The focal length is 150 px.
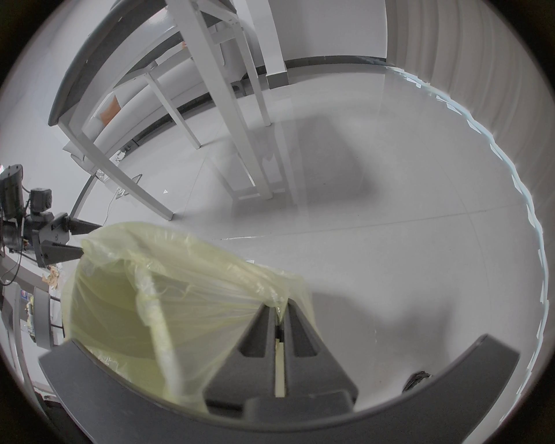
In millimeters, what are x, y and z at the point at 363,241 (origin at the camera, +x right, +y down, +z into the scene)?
(165, 37, 261)

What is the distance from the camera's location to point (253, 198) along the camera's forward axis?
372 mm

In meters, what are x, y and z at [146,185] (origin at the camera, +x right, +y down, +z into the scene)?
(-0.653, -0.185, 0.593)

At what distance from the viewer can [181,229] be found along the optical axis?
0.388m

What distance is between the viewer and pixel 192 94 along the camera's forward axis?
2.447 ft

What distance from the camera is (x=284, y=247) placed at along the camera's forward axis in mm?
295

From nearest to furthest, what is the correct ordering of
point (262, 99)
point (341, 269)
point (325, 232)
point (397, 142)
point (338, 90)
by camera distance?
point (341, 269), point (325, 232), point (397, 142), point (262, 99), point (338, 90)

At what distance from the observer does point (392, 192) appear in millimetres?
289

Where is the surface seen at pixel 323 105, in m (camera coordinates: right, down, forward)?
(0.203, -0.505, 0.534)

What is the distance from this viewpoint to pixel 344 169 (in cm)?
34.8

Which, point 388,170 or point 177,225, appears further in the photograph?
point 177,225

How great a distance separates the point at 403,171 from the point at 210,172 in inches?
22.87

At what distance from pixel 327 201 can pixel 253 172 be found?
0.170 metres

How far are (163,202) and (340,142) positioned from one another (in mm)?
641

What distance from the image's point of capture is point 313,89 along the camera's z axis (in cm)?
65.7

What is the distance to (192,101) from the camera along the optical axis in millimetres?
1022

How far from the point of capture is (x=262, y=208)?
35.1cm

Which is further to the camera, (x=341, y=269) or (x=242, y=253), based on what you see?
(x=242, y=253)

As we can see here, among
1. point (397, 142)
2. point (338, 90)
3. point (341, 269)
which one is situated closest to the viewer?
point (341, 269)

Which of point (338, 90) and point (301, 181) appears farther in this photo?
point (338, 90)

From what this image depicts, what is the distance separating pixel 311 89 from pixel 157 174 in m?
0.945

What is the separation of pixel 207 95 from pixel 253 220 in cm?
140.2

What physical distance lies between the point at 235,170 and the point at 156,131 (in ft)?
4.834
